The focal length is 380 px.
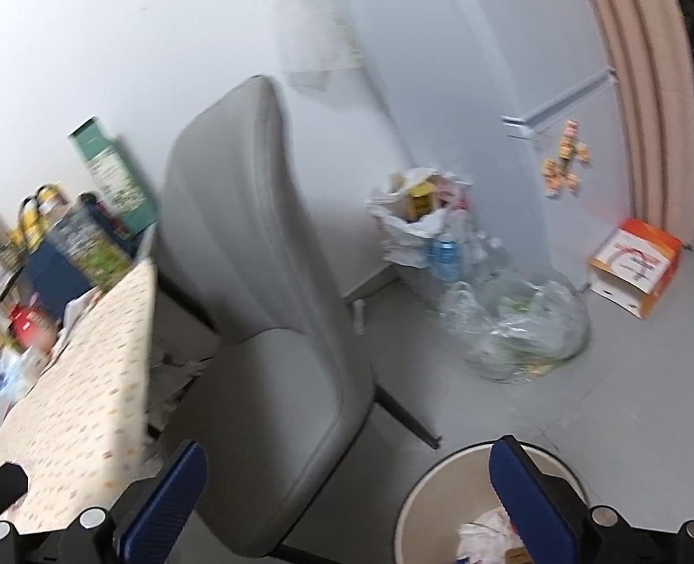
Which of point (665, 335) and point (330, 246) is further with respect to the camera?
point (330, 246)

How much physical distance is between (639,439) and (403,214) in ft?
2.906

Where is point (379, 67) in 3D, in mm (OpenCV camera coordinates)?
(88, -608, 937)

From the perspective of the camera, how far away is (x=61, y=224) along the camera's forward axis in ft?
1.783

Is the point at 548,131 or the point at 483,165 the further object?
the point at 483,165

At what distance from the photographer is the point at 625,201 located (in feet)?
2.962

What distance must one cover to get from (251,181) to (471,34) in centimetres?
52.8

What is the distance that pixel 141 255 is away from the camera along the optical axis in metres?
0.710

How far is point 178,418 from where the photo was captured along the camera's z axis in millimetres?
741

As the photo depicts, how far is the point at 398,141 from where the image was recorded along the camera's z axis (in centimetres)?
117.9

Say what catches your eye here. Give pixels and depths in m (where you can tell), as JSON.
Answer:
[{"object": "bin", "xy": [423, 518], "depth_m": 0.433}, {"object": "chair", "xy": [273, 307]}]

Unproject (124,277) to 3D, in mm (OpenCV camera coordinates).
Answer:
(-429, -22, 640)

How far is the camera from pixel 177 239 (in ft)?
2.437

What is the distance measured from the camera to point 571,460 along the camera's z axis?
673 mm

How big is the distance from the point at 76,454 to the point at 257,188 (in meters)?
0.356

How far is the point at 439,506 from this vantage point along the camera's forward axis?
17.98 inches

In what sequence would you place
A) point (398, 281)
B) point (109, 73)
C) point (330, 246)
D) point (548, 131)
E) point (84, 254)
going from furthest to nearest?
point (398, 281) → point (330, 246) → point (109, 73) → point (548, 131) → point (84, 254)

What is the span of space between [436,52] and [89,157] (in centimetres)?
88.7
